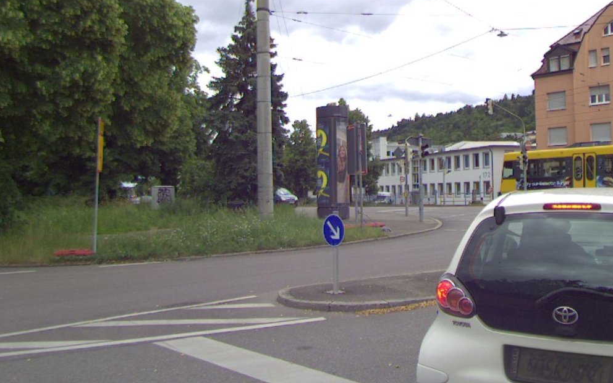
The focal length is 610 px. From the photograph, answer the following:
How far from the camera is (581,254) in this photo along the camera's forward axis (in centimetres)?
384

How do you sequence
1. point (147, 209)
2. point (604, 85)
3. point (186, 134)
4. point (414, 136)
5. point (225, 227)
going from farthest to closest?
point (604, 85), point (186, 134), point (147, 209), point (414, 136), point (225, 227)

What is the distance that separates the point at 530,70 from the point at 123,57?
151ft

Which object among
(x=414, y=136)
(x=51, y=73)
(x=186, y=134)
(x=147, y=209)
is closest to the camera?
(x=51, y=73)

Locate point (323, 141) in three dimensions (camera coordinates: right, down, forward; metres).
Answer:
(0.80, -2.09, 26.59)

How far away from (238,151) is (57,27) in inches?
638

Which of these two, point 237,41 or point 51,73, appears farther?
point 237,41

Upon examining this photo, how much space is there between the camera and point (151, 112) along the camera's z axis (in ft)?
64.9

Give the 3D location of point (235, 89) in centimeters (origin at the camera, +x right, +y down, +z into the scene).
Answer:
(-363, -511, 3208)

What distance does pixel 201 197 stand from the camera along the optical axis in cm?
3305

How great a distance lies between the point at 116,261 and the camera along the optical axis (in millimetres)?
14386

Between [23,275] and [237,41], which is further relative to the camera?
[237,41]

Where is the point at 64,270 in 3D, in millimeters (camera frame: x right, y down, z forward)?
(-4672, 1457, 12376)

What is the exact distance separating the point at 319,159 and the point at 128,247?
39.9 feet

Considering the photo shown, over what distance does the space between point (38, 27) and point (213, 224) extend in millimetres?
7162

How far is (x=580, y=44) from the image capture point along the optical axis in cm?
5210

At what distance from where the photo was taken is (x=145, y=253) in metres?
15.8

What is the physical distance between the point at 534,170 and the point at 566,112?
19.4m

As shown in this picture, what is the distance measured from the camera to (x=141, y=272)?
1161 cm

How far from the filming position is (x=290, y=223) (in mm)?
19194

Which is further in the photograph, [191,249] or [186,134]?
[186,134]

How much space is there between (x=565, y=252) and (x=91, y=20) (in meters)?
14.4

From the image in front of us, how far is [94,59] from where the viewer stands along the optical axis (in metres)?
15.7
